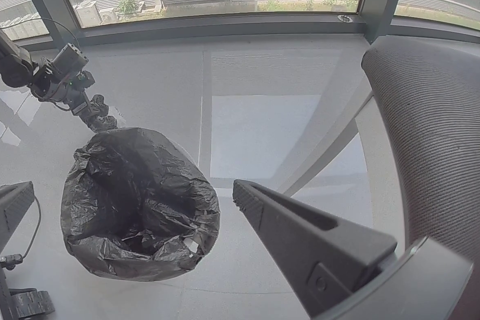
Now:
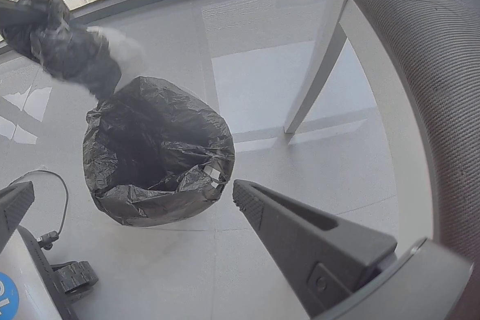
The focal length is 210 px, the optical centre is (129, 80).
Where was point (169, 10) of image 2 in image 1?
[180, 48]
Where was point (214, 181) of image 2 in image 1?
[192, 253]
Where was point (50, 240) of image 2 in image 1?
[13, 262]
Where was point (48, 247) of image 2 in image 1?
[10, 268]
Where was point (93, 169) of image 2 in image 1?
[70, 213]
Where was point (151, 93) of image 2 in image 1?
[145, 149]
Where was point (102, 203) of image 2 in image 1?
[73, 249]
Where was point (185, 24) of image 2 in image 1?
[193, 66]
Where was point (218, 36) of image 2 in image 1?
[225, 85]
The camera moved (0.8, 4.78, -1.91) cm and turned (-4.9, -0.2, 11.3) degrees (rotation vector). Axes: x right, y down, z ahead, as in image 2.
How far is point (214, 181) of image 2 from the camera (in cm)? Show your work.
Same point in image 1: (192, 253)
Lens distortion: too large to triangulate
Depth ≈ 23.6 cm
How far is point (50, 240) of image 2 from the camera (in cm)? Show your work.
Same point in image 1: (13, 262)
Lens distortion: too large to triangulate
Depth ≈ 41.4 cm
